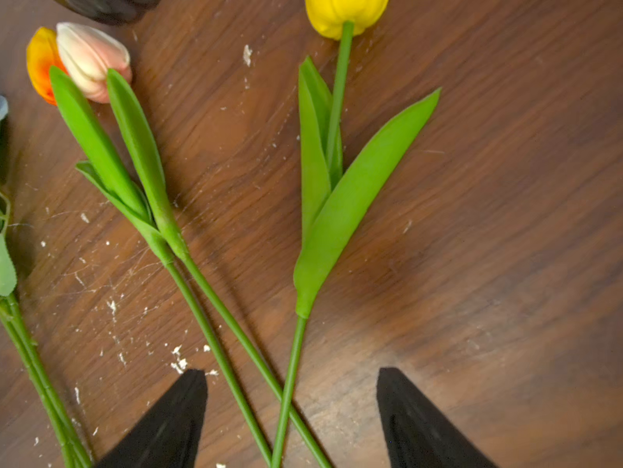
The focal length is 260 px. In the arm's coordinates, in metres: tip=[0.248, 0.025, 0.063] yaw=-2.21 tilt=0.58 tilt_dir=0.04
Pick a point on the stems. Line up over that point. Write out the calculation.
Stems: pixel (285, 400)
Going straight down, the gripper lands at: (326, 332)
Offset right in the image ≈ -0.022 m
Offset up in the image ≈ -0.038 m
Image right, in the arm's axes = (cos(yaw), sin(yaw)) = (cos(-2.21), sin(-2.21)) = (-0.597, -0.803)
Image up, in the arm's axes = (-sin(yaw), cos(yaw)) = (0.803, -0.597)
Move = offset right × image right + offset up × image up = -0.022 × (-0.597, -0.803) + (-0.038) × (0.803, -0.597) = (-0.017, 0.040) m
New position = tip + move = (0.248, 0.025) + (-0.017, 0.040) = (0.231, 0.065) m
Distance to move = √((-0.017)² + 0.040²) = 0.043 m
Lined up to begin with (within 0.02 m)? 0.043 ≥ 0.02, so no
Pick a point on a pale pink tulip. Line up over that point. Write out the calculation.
Pale pink tulip: pixel (84, 57)
Going straight down, the gripper lands at: (326, 332)
Offset right in the image ≈ -0.141 m
Offset up in the image ≈ 0.149 m
Image right, in the arm's axes = (cos(yaw), sin(yaw)) = (cos(-2.21), sin(-2.21)) = (-0.597, -0.803)
Image up, in the arm's axes = (-sin(yaw), cos(yaw)) = (0.803, -0.597)
Move = offset right × image right + offset up × image up = -0.141 × (-0.597, -0.803) + 0.149 × (0.803, -0.597) = (0.204, 0.024) m
New position = tip + move = (0.248, 0.025) + (0.204, 0.024) = (0.452, 0.049) m
Distance to move = √(0.204² + 0.024²) = 0.205 m
Lined up to begin with (within 0.02 m)? 0.205 ≥ 0.02, so no
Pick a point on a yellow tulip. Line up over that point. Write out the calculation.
Yellow tulip: pixel (344, 16)
Going straight down, the gripper lands at: (326, 332)
Offset right in the image ≈ 0.011 m
Offset up in the image ≈ 0.141 m
Image right, in the arm's axes = (cos(yaw), sin(yaw)) = (cos(-2.21), sin(-2.21)) = (-0.597, -0.803)
Image up, in the arm's axes = (-sin(yaw), cos(yaw)) = (0.803, -0.597)
Move = offset right × image right + offset up × image up = 0.011 × (-0.597, -0.803) + 0.141 × (0.803, -0.597) = (0.107, -0.093) m
New position = tip + move = (0.248, 0.025) + (0.107, -0.093) = (0.355, -0.068) m
Distance to move = √(0.107² + (-0.093)²) = 0.142 m
Lined up to begin with (within 0.02 m)? 0.142 ≥ 0.02, so no
